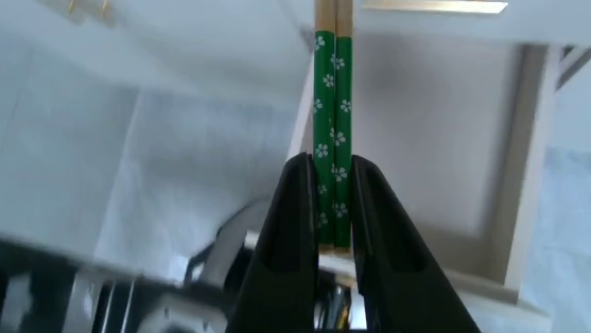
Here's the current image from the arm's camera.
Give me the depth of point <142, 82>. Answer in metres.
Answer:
Around 1.163 metres.
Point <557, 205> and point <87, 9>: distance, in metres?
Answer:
Around 1.128 metres.
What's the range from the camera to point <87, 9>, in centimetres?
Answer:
Around 67.3 centimetres.
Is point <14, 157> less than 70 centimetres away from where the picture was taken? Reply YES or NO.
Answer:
NO.
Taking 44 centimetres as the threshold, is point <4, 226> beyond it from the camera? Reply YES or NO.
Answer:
YES.
